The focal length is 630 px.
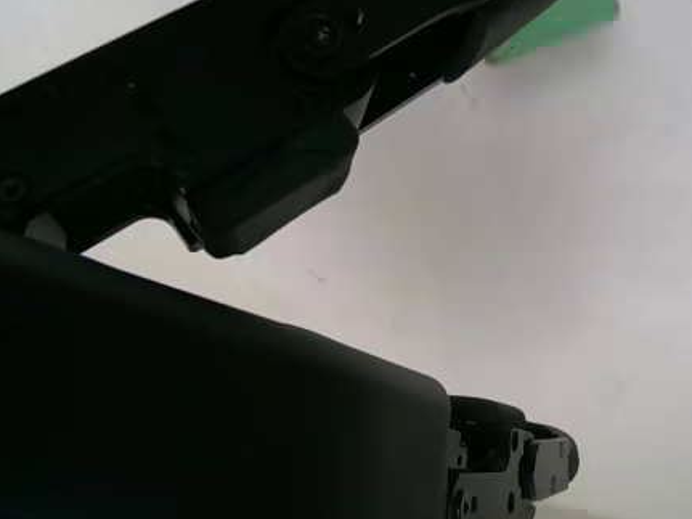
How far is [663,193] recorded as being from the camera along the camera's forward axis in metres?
0.320

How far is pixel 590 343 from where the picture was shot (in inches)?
16.95

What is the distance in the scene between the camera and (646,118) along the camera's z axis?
288 mm

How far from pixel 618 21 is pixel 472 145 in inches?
3.69

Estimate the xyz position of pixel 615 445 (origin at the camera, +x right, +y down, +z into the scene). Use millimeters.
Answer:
(236, 163, 541)

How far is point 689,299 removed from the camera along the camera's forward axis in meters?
0.378

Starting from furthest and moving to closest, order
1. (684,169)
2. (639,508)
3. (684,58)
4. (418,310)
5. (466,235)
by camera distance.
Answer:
(639,508)
(418,310)
(466,235)
(684,169)
(684,58)

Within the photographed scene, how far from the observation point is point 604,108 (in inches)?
11.39

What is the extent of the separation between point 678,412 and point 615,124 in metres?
0.291

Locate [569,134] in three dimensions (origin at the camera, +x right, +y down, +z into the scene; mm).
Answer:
(111, -63, 305)

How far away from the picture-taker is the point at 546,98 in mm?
292

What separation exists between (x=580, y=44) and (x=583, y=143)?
0.057 meters

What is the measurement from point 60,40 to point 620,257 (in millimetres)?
328

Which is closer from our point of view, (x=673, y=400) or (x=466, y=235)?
(x=466, y=235)

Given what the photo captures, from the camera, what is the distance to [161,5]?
0.297 m

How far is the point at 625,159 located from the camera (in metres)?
0.309

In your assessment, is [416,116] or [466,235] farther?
[466,235]
